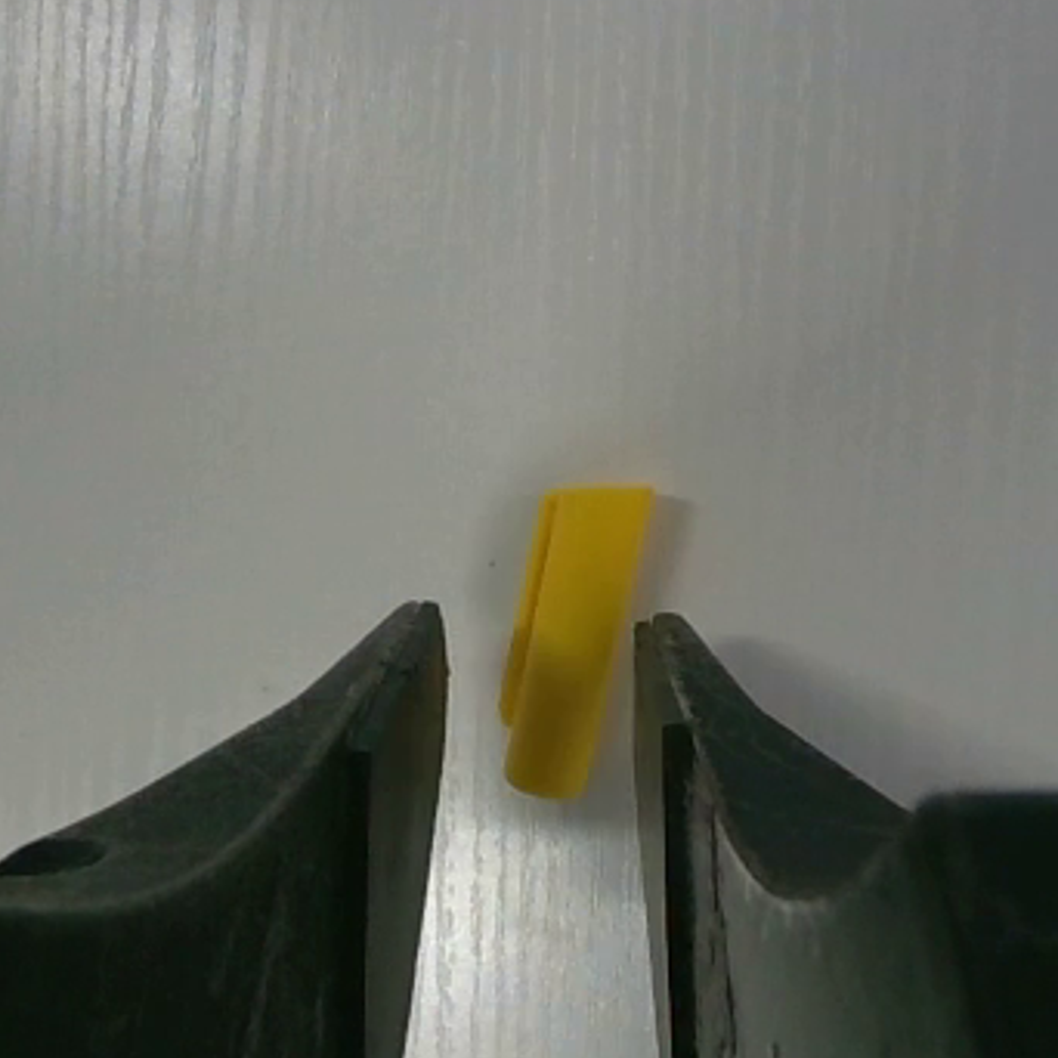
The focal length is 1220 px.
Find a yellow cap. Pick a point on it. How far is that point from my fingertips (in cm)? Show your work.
Where the fingertips would meet: pixel (561, 624), depth ≈ 14.9 cm
Yellow cap: pixel (580, 635), depth ≈ 15.4 cm
Ahead = object depth - fingertip depth = 15.4 - 14.9 = 0.5 cm
Right of the fingertips ≈ 0.2 cm
Down from the fingertips ≈ 0.2 cm
Straight-line distance = √(ahead² + right² + down²) = √(0.5² + 0.2² + 0.2²) = 0.6 cm
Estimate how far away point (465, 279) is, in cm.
16.1
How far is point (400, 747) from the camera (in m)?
0.112
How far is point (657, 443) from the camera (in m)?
0.158
